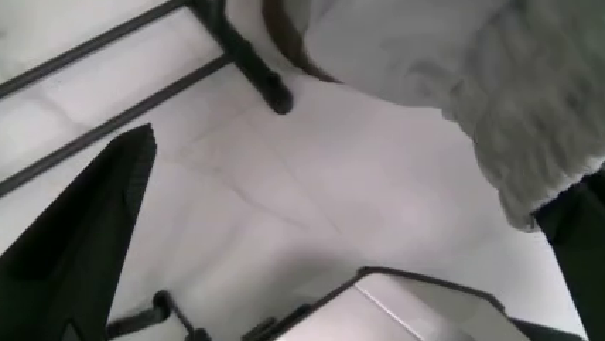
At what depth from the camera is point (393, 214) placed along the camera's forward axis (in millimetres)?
808

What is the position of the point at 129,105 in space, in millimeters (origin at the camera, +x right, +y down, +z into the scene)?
(-289, -108, 754)

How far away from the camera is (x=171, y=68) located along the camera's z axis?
0.787 metres

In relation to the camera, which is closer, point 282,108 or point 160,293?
point 160,293

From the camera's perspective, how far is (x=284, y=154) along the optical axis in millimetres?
795

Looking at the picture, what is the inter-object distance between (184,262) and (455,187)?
0.499 m

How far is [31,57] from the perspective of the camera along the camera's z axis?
741 mm

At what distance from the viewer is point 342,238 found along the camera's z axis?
0.771 m

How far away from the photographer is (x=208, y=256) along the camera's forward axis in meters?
0.716

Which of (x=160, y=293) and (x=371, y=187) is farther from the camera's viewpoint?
(x=371, y=187)

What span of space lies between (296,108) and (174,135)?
0.221 meters

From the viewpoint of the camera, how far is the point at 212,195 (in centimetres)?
74.5

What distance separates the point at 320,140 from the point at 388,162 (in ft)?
0.428

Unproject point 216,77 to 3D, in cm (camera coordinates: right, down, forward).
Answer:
(-15.2, -16.5, 80.4)

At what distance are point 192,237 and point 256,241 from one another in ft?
0.329

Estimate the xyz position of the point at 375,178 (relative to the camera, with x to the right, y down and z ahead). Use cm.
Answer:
(12.9, 1.5, 81.9)

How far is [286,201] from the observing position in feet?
2.522

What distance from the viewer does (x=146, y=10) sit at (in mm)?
810

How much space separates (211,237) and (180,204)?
2.84 inches

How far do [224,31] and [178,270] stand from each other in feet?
1.356

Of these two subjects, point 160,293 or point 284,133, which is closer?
point 160,293
